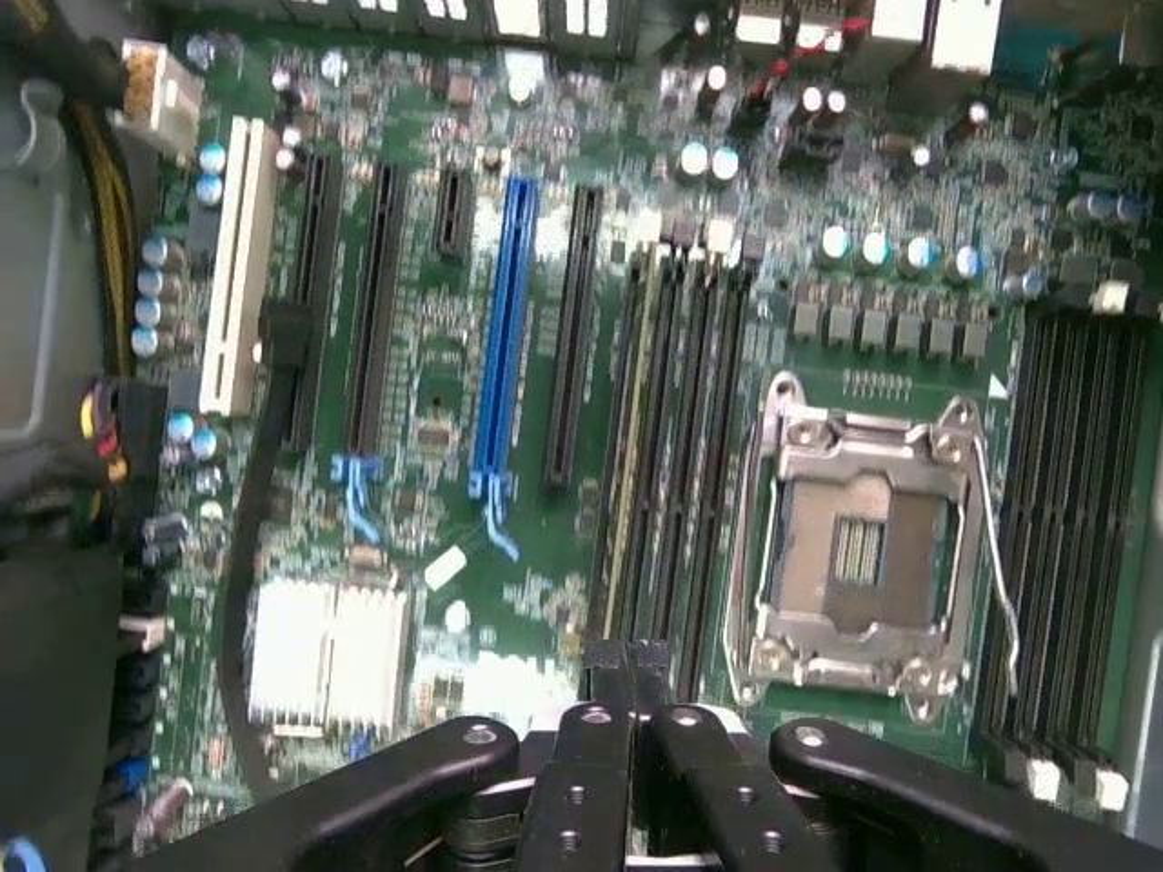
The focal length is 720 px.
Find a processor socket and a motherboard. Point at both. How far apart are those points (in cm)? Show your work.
Processor socket: pixel (858, 513), depth ≈ 22.1 cm
Motherboard: pixel (664, 336), depth ≈ 22.1 cm
Difference in the image plane ≈ 8.1 cm
Depth difference = 22.1 - 22.1 = 0.0 cm
Total distance = √(difference in the image plane² + depth difference²) = √(8.1² + 0.0²) = 8.1 cm
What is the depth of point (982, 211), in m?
0.223
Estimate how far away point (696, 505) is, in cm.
22.2
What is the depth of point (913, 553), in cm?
22.2
